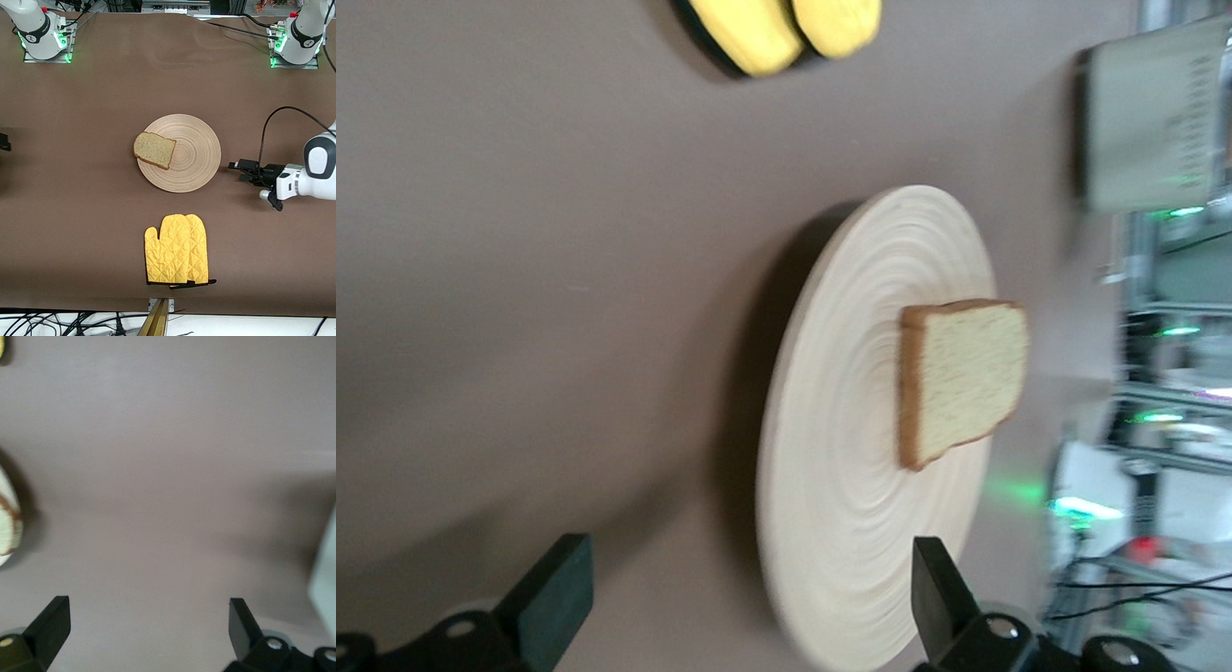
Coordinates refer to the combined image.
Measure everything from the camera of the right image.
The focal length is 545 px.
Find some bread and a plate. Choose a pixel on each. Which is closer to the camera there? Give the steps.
Bread: pixel (962, 379), depth ≈ 39.1 cm
Plate: pixel (855, 464), depth ≈ 33.1 cm
Compare the depths: 33.1 < 39.1
Closer: plate
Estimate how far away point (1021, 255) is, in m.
0.630
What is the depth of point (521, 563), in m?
0.193
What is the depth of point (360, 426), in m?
0.153
